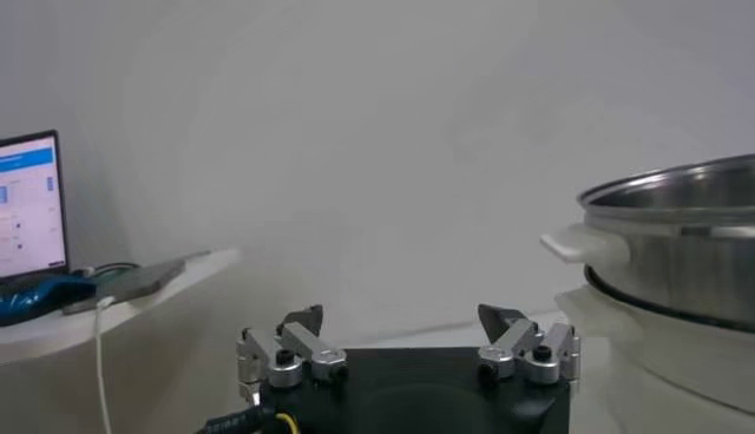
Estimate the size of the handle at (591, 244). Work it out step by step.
True span ≈ 7.6 cm
Opposite edges: (540, 238), (629, 250)
Span in pixels = √((629 − 540)² + (250 − 238)²) = 90 px
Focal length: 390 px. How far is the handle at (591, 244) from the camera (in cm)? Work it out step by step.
Distance from the camera = focal length × true span / span in pixels = 390 × 7.6 / 90 = 32.9 cm
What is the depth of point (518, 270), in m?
0.66
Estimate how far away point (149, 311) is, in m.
0.77
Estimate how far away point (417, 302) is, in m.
0.69
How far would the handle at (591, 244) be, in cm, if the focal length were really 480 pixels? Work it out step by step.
Distance from the camera = focal length × true span / span in pixels = 480 × 7.6 / 90 = 40.5 cm
